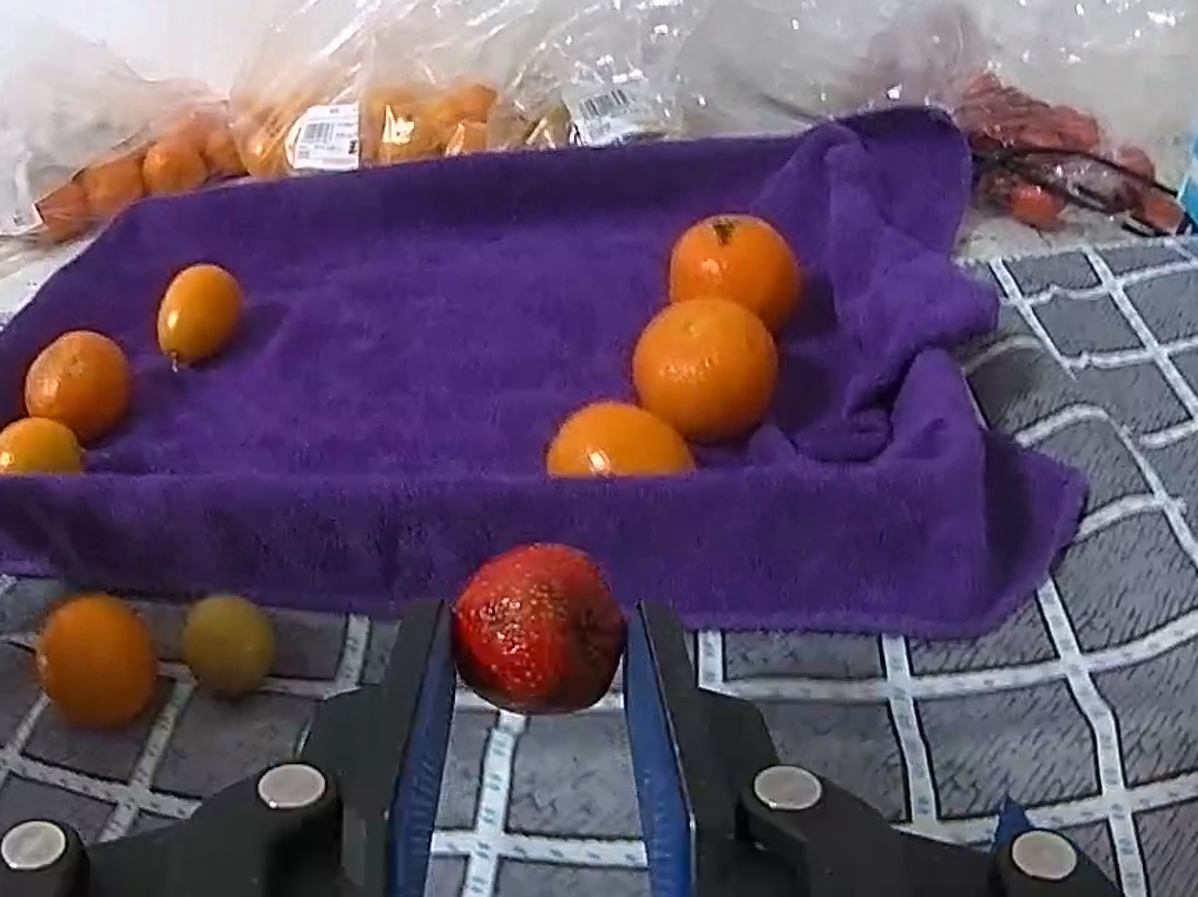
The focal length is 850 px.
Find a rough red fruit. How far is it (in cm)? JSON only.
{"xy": [537, 629], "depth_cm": 11.0}
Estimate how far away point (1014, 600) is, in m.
0.176
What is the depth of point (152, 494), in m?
0.200
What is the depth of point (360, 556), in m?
0.195
